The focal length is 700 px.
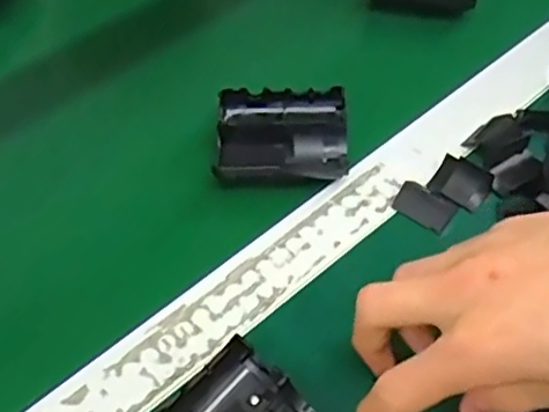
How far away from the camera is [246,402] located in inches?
12.76

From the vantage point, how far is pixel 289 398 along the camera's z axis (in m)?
0.319

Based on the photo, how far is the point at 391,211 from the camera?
1.312 feet

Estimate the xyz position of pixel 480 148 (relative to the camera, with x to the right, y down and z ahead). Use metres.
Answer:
(0.123, -0.034, 0.416)

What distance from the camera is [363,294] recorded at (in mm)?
305

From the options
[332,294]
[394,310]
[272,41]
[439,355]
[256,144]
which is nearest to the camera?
[439,355]

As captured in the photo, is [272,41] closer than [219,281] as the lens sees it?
No

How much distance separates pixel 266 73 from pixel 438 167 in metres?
0.605

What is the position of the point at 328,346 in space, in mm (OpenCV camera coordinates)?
(28, 73, 365)

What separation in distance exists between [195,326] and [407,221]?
0.430 feet

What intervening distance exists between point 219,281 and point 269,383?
0.071 m

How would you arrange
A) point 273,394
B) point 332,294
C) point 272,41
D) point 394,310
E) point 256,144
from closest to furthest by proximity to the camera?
point 394,310 → point 273,394 → point 332,294 → point 256,144 → point 272,41

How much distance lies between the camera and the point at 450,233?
0.389m

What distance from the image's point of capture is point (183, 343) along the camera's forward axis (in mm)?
357

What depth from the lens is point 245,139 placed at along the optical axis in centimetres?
42.3

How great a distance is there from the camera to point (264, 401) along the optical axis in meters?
0.323

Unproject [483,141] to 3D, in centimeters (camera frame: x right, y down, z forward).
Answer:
(12.5, -3.8, 41.5)

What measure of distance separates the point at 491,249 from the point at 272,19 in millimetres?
726

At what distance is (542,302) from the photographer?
24.7 cm

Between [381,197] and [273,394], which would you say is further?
[381,197]

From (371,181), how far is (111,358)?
7.01 inches

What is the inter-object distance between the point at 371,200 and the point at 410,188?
0.024 meters

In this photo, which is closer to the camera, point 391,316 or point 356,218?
point 391,316
